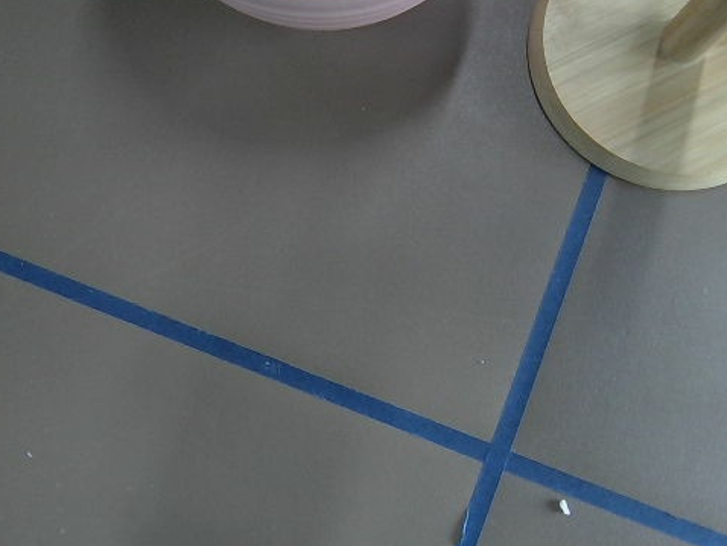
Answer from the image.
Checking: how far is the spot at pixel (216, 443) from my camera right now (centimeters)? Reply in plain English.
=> The spot at pixel (216, 443) lies at roughly 34.6 cm from the camera.
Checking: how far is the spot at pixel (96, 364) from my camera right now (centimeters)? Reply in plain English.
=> The spot at pixel (96, 364) lies at roughly 35.1 cm from the camera.
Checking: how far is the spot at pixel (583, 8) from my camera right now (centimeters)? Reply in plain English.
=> The spot at pixel (583, 8) lies at roughly 37.5 cm from the camera.
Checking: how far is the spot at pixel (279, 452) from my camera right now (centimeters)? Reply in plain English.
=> The spot at pixel (279, 452) lies at roughly 34.6 cm from the camera.
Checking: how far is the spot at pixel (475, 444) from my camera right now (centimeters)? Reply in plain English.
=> The spot at pixel (475, 444) lies at roughly 34.9 cm from the camera.
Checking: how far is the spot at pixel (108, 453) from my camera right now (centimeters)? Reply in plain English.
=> The spot at pixel (108, 453) lies at roughly 34.4 cm from the camera.
